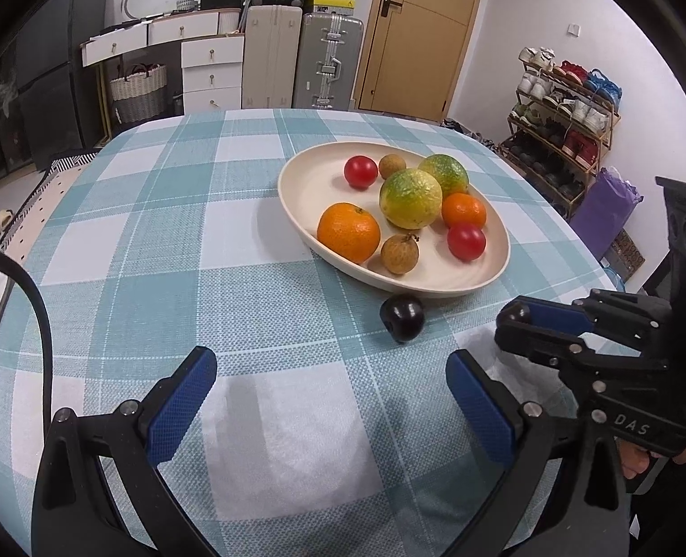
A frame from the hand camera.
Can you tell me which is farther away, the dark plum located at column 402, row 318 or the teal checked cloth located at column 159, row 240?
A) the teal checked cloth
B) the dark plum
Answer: A
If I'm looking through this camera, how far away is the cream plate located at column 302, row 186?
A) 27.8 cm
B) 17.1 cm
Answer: A
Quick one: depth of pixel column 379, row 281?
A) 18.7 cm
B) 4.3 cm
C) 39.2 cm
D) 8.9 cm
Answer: A
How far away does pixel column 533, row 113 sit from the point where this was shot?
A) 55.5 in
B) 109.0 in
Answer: A
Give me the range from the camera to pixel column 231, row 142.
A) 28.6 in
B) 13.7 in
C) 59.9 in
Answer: B
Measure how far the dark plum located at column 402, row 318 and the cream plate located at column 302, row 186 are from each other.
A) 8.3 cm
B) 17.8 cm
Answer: B
